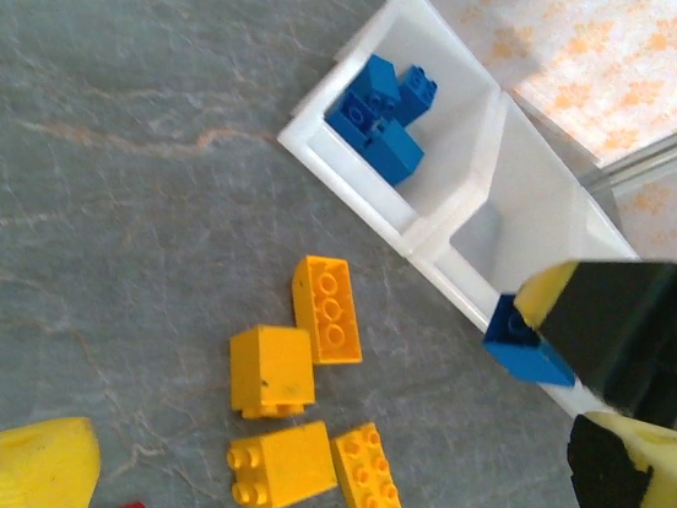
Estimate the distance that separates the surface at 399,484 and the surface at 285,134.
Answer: 23.1 centimeters
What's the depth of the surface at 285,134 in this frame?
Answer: 30.2 centimeters
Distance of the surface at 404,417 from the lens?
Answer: 32.4 centimeters
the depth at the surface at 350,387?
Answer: 30.4 centimeters
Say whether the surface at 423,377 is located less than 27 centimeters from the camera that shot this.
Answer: no
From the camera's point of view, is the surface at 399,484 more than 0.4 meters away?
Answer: no
